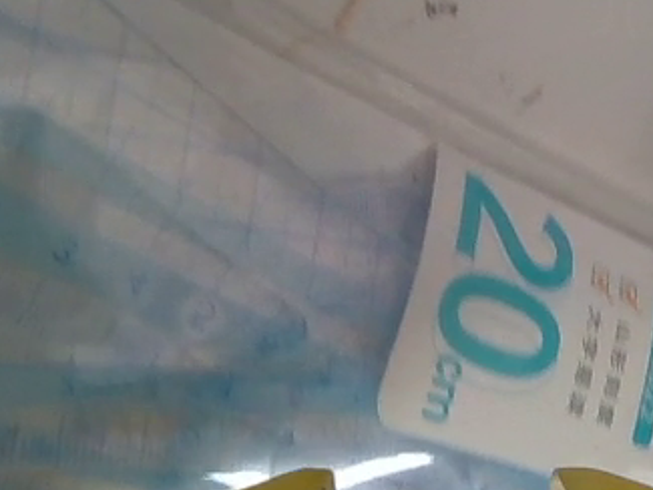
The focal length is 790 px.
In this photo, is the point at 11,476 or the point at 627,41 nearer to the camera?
the point at 11,476

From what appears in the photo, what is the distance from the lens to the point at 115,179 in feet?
0.367

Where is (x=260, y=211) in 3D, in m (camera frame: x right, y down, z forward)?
(-0.010, -0.005, 0.120)

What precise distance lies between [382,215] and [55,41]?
0.176ft

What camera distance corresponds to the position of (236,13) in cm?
11.8

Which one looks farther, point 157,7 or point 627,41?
point 627,41

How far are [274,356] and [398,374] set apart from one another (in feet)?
0.066

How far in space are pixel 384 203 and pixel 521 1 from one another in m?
0.046

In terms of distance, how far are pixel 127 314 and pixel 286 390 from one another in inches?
1.02

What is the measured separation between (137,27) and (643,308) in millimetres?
102

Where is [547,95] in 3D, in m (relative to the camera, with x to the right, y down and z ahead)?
(0.040, -0.027, 0.140)

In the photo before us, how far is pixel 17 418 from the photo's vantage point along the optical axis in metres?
0.108

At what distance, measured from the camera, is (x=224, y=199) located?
11.7 cm

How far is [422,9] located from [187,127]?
45mm

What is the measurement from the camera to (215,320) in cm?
11.7

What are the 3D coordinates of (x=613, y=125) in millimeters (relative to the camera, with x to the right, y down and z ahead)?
(55, -23, 147)

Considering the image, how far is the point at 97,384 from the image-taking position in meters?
0.111

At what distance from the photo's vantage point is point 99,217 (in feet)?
0.364

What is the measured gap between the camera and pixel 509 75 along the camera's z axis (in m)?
0.137

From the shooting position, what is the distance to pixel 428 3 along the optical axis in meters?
0.131
